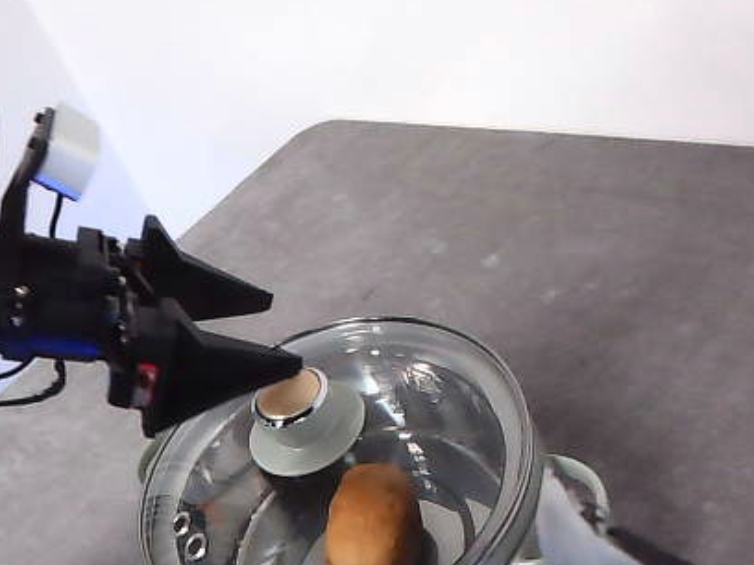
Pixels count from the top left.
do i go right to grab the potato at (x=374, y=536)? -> yes
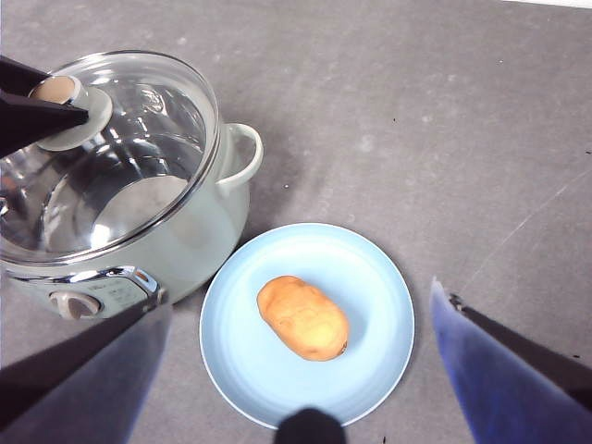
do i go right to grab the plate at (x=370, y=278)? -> yes
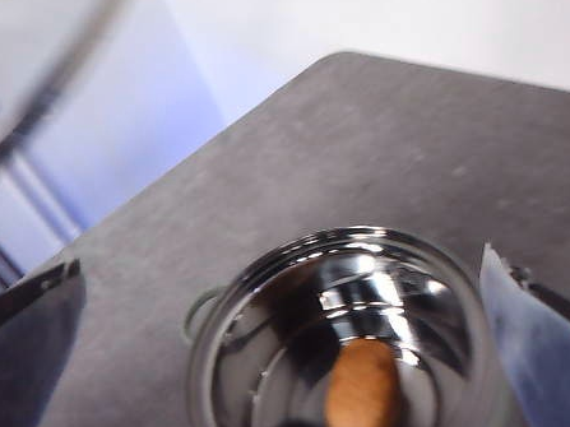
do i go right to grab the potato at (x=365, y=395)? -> yes
